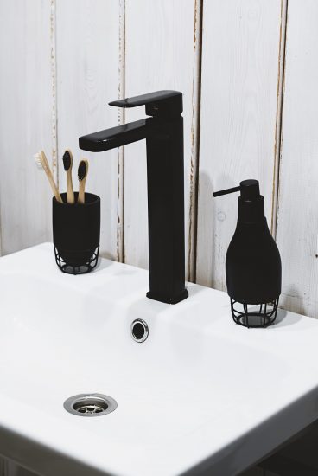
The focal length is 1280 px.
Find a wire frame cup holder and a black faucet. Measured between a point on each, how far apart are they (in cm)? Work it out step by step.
Wire frame cup holder: pixel (76, 234), depth ≈ 184.8 cm
Black faucet: pixel (158, 184), depth ≈ 173.0 cm
Offset in the image plane ≈ 13.6 cm
Depth offset = 184.8 − 173.0 = 11.8 cm
Straight-line distance = √(offset in the image plane² + depth offset²) = √(13.6² + 11.8²) = 18.0 cm
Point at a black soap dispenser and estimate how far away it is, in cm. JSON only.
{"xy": [251, 261], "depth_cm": 165.6}
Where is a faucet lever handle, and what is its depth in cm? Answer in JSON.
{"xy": [155, 103], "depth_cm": 168.9}
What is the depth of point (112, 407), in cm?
167.5
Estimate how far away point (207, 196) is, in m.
1.81
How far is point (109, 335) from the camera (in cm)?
178.9
